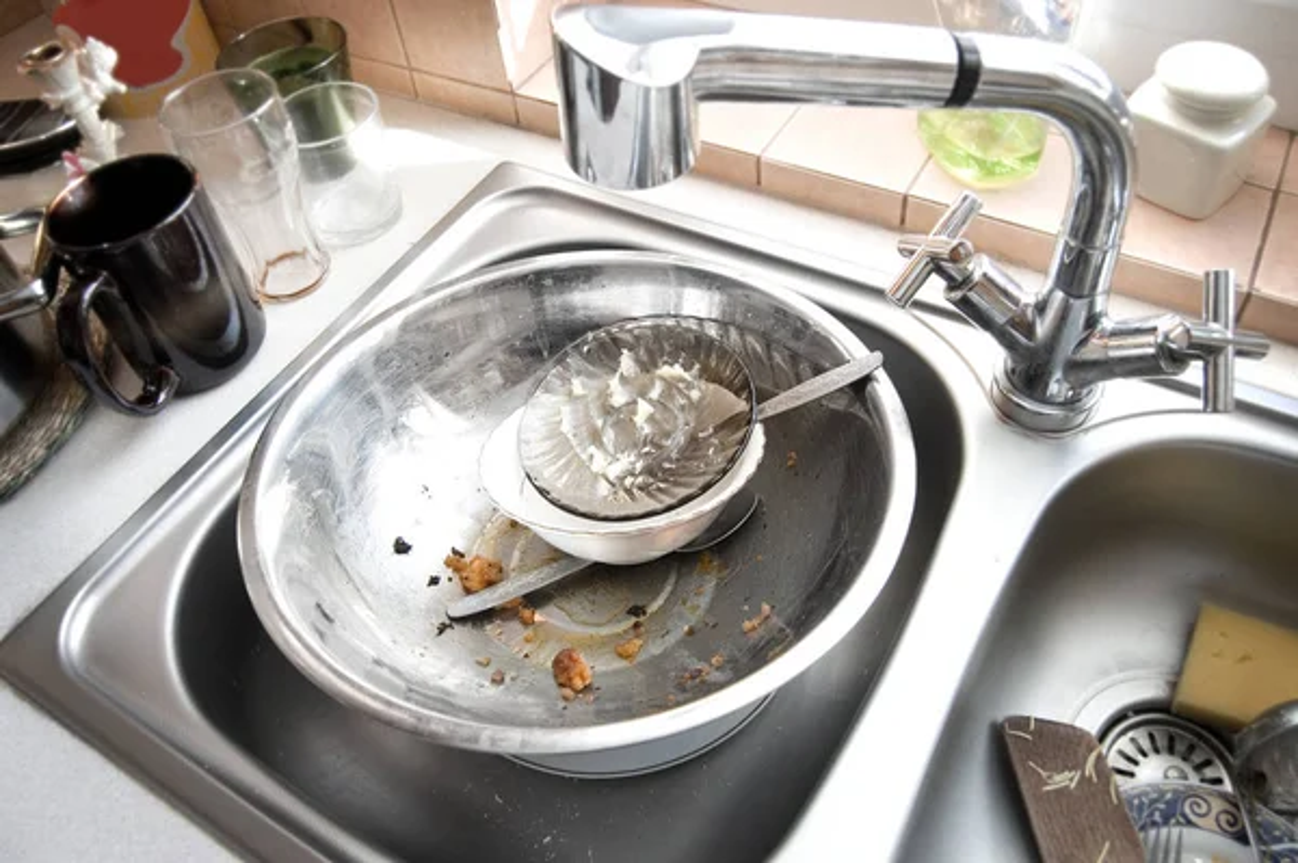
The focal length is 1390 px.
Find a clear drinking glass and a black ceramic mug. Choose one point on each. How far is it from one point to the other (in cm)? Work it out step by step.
Clear drinking glass: at (249, 174), depth ≈ 80.6 cm
Black ceramic mug: at (150, 282), depth ≈ 68.4 cm
Gap in the image plane ≈ 7.7 cm
Depth gap = 80.6 - 68.4 = 12.2 cm
Distance = √(gap in the image plane² + depth gap²) = √(7.7² + 12.2²) = 14.4 cm
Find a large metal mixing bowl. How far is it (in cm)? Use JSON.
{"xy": [433, 498], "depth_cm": 72.7}
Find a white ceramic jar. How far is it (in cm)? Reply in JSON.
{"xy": [1199, 126], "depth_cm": 71.4}
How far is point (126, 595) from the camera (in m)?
0.663
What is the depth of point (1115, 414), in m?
0.683
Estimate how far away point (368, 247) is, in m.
0.825
